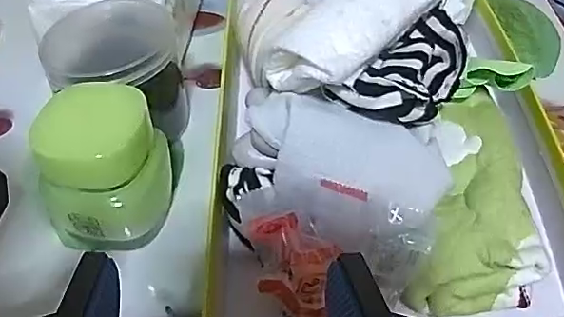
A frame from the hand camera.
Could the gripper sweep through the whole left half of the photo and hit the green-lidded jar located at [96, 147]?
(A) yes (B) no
(A)
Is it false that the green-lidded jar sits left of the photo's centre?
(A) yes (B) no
(B)
